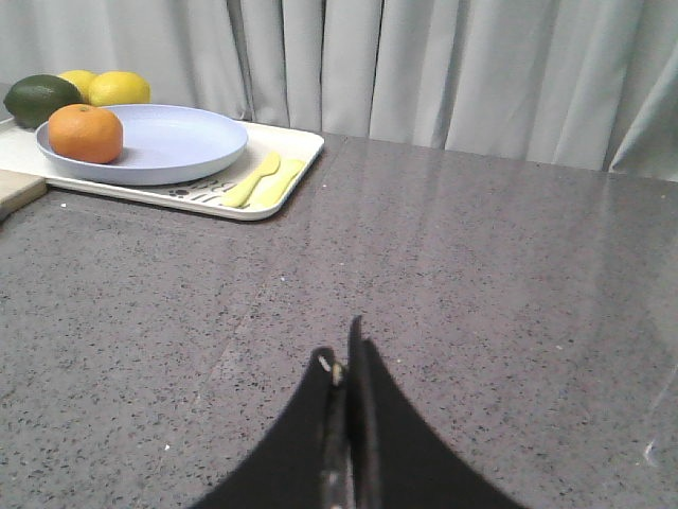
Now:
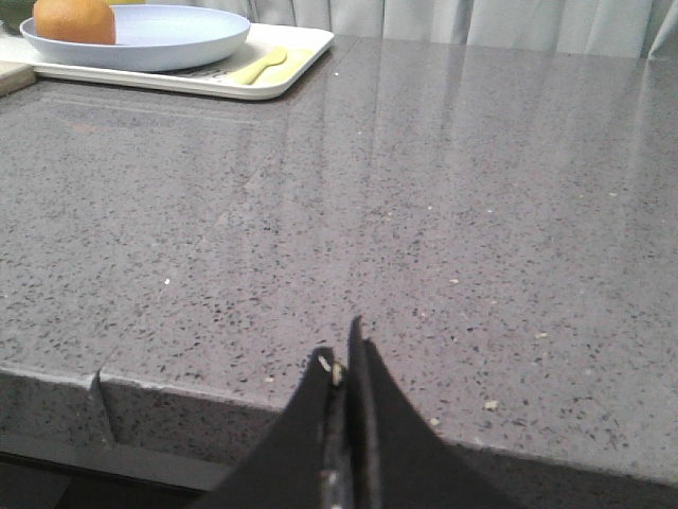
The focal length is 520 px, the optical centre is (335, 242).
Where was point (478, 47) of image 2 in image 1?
[455, 152]
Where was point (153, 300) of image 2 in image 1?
[153, 470]
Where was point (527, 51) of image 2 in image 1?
[499, 158]
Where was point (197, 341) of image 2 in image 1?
out of view
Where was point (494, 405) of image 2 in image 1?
out of view
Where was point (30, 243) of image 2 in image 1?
[46, 399]
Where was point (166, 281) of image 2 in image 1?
[165, 447]
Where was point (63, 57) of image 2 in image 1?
[73, 171]
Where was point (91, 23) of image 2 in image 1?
[101, 139]
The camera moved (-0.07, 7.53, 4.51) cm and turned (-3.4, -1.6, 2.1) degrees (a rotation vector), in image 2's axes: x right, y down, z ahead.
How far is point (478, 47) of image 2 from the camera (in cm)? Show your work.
Match in image 1: (455, 152)
Lens distortion: small
With the camera's turn undone = (455, 152) rotated by (3.4, 1.6, -2.1) degrees = (468, 114)
Shift in y = 114 - 47 = 67 px
Pixels from centre = 114 - 242 = -128 px
Depth = (focal length · move down - pixels from centre · move ahead) / shift = (520 · 7.53 - (-128) · 4.51) / 67 = (3915.6 - (-577.28)) / 67 = 4492.88 / 67 = 67.1 cm
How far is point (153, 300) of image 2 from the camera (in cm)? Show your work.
Match in image 1: (153, 470)
Lens distortion: small
With the camera's turn undone = (153, 470) rotated by (3.4, 1.6, -2.1) degrees = (181, 438)
Shift in y = 438 - 300 = 138 px
Pixels from centre = 438 - 242 = 196 px
Depth = (focal length · move down - pixels from centre · move ahead) / shift = (520 · 7.53 - 196 · 4.51) / 138 = (3915.6 - 883.96) / 138 = 3031.64 / 138 = 22.0 cm
